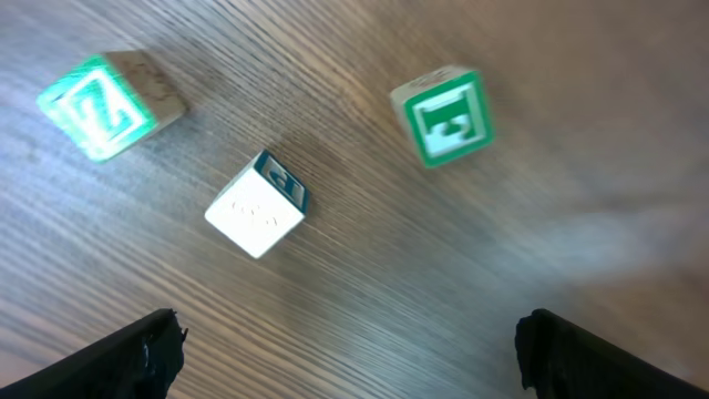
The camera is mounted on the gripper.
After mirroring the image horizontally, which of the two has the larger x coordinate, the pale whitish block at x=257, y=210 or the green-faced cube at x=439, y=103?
the pale whitish block
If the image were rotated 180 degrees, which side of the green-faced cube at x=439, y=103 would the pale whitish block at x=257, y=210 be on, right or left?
right
